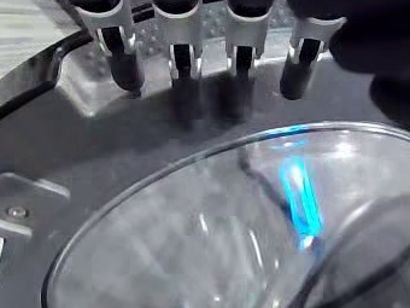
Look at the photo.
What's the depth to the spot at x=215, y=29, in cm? 13.2
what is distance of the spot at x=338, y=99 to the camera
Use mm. 156
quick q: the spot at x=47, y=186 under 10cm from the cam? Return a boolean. False
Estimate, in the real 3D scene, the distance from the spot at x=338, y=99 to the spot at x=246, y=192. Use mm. 74
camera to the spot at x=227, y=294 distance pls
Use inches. 9.9
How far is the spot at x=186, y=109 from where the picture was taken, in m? 0.151
